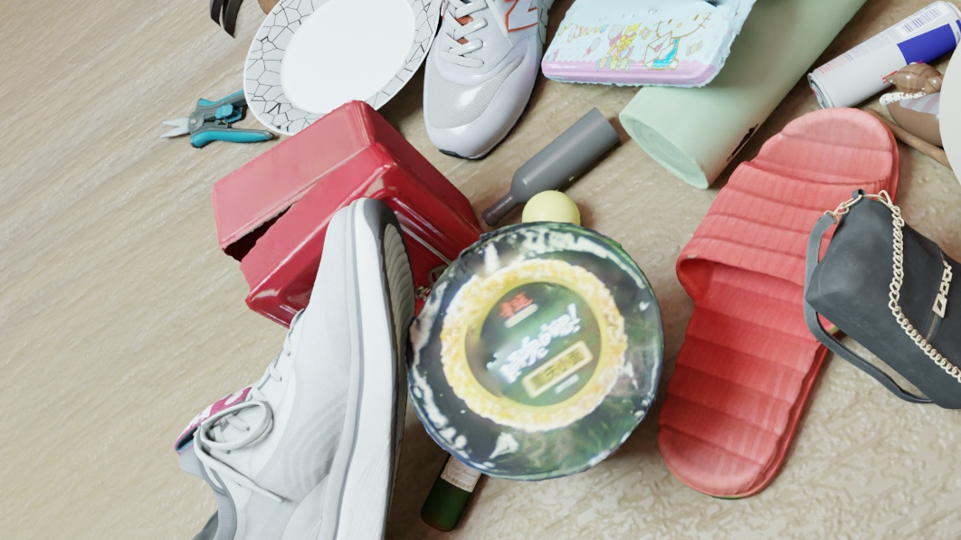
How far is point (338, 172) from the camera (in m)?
0.50
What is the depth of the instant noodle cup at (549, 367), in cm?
47.9
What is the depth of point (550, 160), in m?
0.58
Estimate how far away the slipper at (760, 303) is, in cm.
48.3
